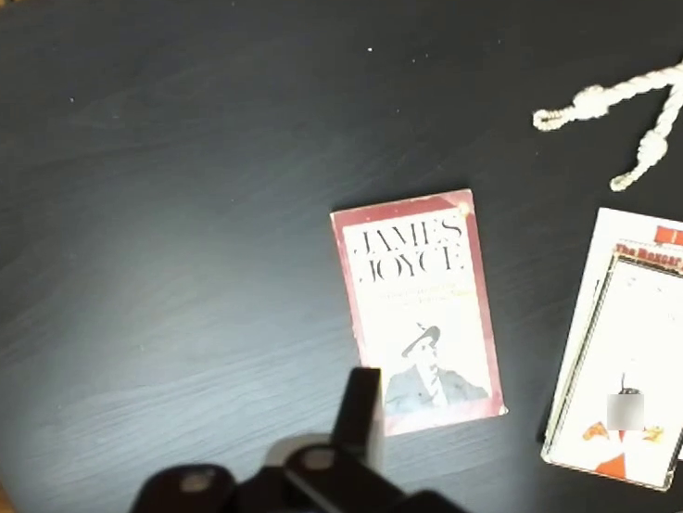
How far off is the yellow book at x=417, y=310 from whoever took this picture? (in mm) The camera is 536 mm from the yellow book at x=417, y=310.
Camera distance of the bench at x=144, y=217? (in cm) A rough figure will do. That's 50 cm.
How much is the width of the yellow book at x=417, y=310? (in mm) It's about 109 mm across.
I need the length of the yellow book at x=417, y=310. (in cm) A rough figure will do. 19 cm end to end.
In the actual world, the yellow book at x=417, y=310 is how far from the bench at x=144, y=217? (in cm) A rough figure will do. About 21 cm apart.
